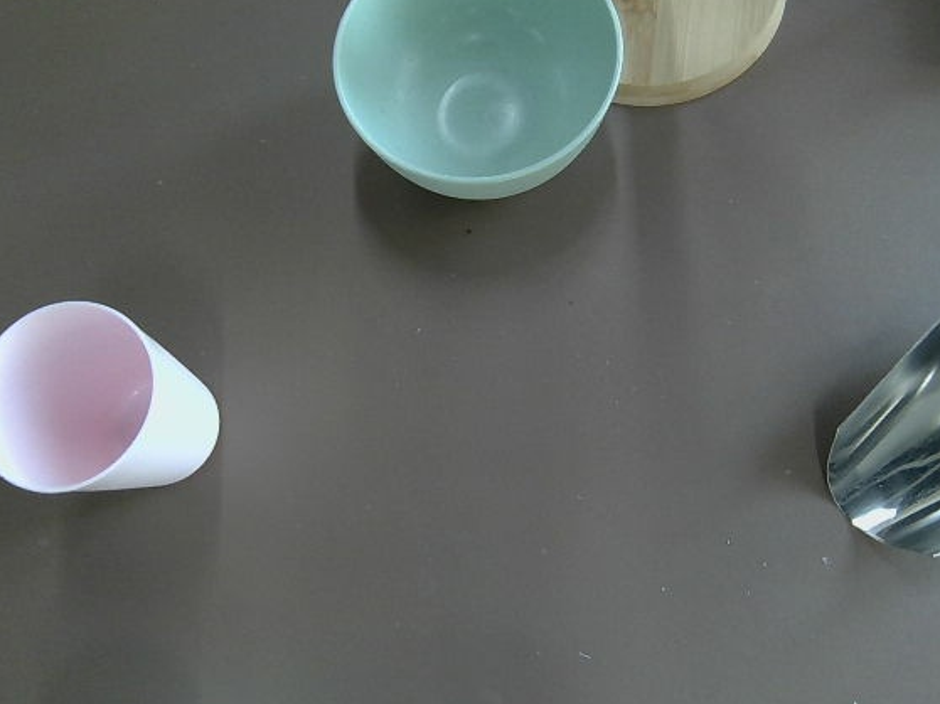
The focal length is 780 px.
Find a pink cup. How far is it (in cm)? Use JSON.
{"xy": [93, 411], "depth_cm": 37.3}
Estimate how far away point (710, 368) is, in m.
0.382
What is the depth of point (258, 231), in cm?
40.8
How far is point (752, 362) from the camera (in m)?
0.381
